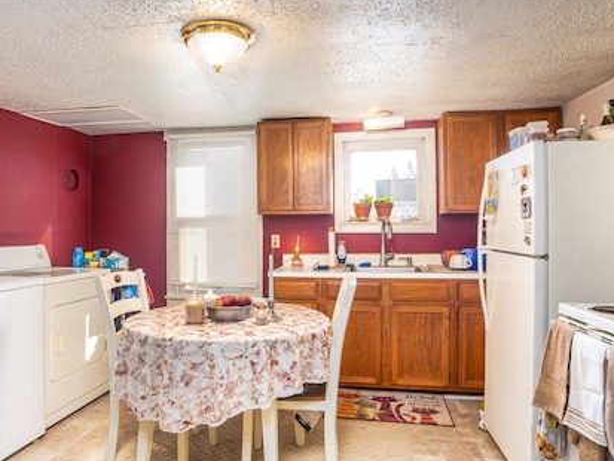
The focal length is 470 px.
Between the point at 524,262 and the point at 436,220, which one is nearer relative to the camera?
the point at 524,262

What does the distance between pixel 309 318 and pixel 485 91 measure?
204 centimetres

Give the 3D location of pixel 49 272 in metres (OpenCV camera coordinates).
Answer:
(-1.82, 0.30, 3.19)

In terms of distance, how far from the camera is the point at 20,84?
286 centimetres

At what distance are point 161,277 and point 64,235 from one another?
37.1 inches

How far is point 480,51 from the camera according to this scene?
8.29 feet

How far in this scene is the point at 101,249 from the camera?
4.50 m

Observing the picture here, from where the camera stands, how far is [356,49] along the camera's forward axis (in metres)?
2.46

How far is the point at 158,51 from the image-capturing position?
94.7 inches

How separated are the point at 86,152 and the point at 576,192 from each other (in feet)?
13.4

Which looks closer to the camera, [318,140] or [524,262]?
[524,262]

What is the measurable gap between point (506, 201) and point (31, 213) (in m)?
3.47

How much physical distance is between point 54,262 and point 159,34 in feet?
8.54

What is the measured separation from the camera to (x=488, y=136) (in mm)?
3817

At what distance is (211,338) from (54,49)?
1.70m

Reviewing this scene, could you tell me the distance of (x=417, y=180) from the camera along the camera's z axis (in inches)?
167

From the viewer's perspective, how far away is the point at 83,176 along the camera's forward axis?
4378mm

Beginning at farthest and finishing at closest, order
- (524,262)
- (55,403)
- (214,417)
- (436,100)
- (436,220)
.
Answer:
(436,220)
(436,100)
(55,403)
(524,262)
(214,417)

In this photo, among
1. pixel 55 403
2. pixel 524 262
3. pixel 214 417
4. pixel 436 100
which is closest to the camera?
pixel 214 417

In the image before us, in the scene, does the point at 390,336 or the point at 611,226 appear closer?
the point at 611,226

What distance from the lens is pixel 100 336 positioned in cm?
337

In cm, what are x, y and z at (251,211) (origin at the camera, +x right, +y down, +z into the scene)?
(-52, -17, 433)

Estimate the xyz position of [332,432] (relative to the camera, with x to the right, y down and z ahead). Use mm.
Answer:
(114, 959, 2261)
